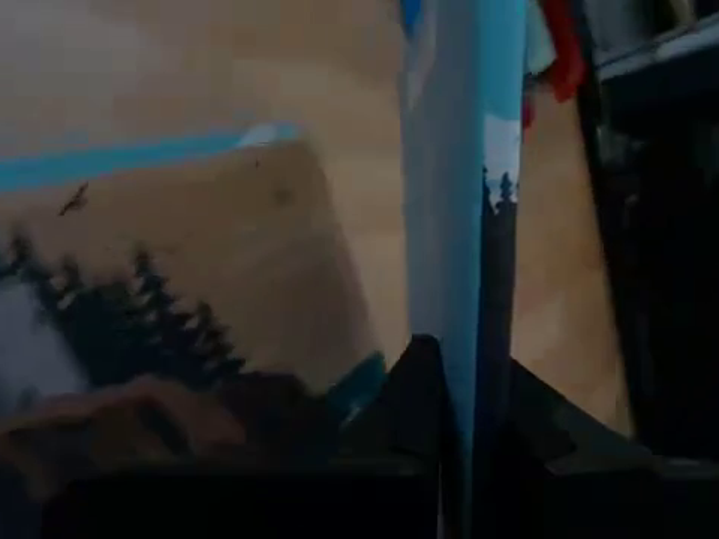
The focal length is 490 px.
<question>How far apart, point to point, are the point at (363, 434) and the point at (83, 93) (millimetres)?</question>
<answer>They're about 159 mm apart.</answer>
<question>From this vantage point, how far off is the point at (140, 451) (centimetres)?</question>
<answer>Maybe 15.1 cm.</answer>
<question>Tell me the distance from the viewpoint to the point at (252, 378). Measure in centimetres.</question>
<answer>Close to 18.2 cm.</answer>
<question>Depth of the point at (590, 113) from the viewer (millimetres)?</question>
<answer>Depth: 637 mm.</answer>
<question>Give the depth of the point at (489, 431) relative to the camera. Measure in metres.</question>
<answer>Its depth is about 0.067 m.</answer>
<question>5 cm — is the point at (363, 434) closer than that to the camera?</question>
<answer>no</answer>
